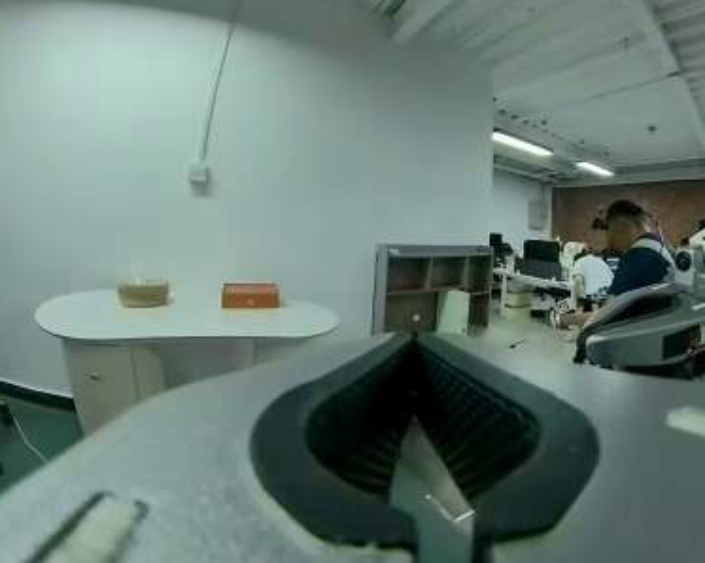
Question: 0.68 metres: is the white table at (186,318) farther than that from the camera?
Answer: yes

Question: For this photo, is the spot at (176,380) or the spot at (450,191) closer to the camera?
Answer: the spot at (176,380)

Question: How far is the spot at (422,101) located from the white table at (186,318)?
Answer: roughly 1.78 metres

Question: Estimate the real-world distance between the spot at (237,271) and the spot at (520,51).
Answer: roughly 2.47 metres

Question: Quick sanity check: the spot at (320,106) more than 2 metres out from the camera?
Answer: no

